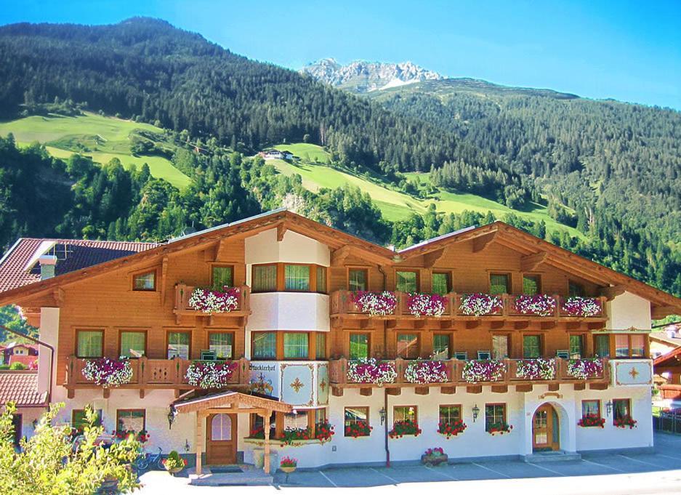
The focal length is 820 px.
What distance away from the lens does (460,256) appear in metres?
31.4

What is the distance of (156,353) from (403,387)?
28.7 ft

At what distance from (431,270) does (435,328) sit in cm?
222

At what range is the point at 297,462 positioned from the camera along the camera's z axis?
90.4 feet

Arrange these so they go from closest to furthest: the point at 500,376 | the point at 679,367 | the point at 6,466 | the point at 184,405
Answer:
1. the point at 6,466
2. the point at 184,405
3. the point at 500,376
4. the point at 679,367

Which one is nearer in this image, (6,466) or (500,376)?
(6,466)

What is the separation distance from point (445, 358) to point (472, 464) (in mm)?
3932

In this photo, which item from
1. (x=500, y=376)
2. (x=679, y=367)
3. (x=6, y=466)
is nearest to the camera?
(x=6, y=466)

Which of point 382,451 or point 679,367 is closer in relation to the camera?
point 382,451

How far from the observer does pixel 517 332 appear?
3158 cm

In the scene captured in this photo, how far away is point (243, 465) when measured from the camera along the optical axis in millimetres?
27375

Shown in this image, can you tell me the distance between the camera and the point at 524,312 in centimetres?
3050

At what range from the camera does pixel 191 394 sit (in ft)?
88.2

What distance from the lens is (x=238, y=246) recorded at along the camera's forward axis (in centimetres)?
2878

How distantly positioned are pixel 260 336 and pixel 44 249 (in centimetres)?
880

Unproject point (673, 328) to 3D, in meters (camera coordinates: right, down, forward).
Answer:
(28.57, 6.99, 70.38)

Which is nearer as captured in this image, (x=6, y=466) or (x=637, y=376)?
(x=6, y=466)

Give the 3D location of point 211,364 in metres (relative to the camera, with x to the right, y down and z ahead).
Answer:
(-4.26, 3.86, 27.03)

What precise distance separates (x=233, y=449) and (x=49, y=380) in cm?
646

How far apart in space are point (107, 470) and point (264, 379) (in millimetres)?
17354

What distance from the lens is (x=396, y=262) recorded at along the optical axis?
96.8 feet

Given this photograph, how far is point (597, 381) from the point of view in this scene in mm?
31172

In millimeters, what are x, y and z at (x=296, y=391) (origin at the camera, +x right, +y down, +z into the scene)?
(-1470, 4851, 27641)
